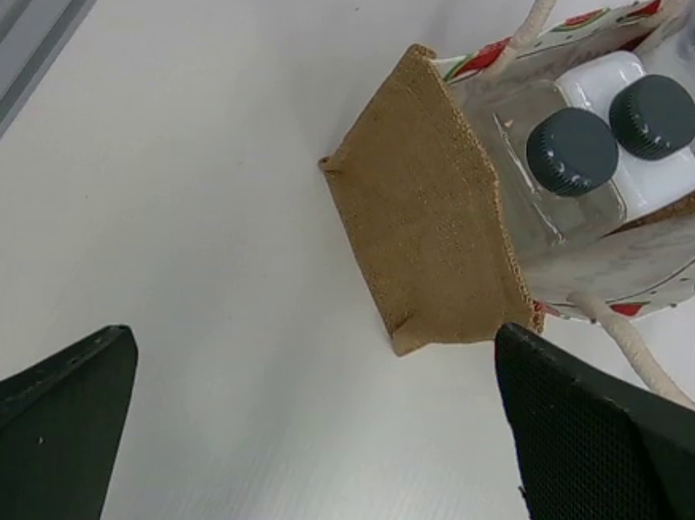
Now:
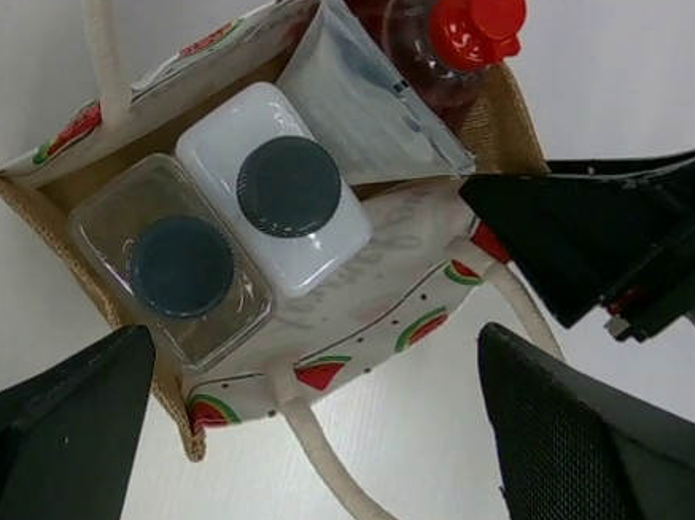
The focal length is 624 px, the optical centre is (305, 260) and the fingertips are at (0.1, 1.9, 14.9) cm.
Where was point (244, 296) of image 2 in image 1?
[612, 193]
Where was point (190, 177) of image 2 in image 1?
[570, 100]
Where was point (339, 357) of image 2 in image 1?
[639, 301]
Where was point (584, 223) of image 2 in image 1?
out of view
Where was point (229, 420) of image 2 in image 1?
[562, 317]
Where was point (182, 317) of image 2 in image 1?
[576, 188]
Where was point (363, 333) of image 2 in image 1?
[655, 288]
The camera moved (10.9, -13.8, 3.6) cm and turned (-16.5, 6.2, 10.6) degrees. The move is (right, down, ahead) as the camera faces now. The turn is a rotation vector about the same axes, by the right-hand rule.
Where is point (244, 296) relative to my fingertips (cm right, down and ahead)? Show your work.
In image 1: (612, 193)
Lens distortion: small
With the camera's turn undone = (612, 193) rotated by (16.5, -6.2, -10.6) degrees = (520, -45)
Disparity in y = -45 - 296 = -341 px
Pixels from centre = -45 - 260 = -305 px
Depth = (focal length × move down - pixels from centre × move ahead) / disparity = (624 × (-13.8) - (-305) × 3.6) / (-341) = (-8611.2 - (-1098)) / (-341) = -7513.2 / (-341) = 22.0 cm
Right of the camera = (x - centre x) × depth / focal length = (244 - 305) × 22.0 / 624 = -2.2 cm
Down from the camera = (y - centre y) × depth / focal length = (296 - 260) × 22.0 / 624 = 1.3 cm
Offset = (right, down, depth) - fingertips = (-2.2, 1.3, 22.0) - (0.1, 1.9, 14.9) = (-2.3, -0.6, 7.1) cm
If I closed now, would that point be between the fingertips? no
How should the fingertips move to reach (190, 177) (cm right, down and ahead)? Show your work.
In image 1: (570, 100)
Lens distortion: small
With the camera's turn undone = (570, 100) rotated by (16.5, -6.2, -10.6) degrees = (469, -148)
Disparity in y = -148 - 177 = -325 px
Pixels from centre = -148 - 260 = -408 px
Depth = (focal length × move down - pixels from centre × move ahead) / disparity = (624 × (-13.8) - (-408) × 3.6) / (-325) = (-8611.2 - (-1468.8)) / (-325) = -7142.4 / (-325) = 22.0 cm
Right of the camera = (x - centre x) × depth / focal length = (190 - 305) × 22.0 / 624 = -4.1 cm
Down from the camera = (y - centre y) × depth / focal length = (177 - 260) × 22.0 / 624 = -2.9 cm
Offset = (right, down, depth) - fingertips = (-4.1, -2.9, 22.0) - (0.1, 1.9, 14.9) = (-4.2, -4.8, 7.1) cm
If I closed now, would that point be between the fingertips? no
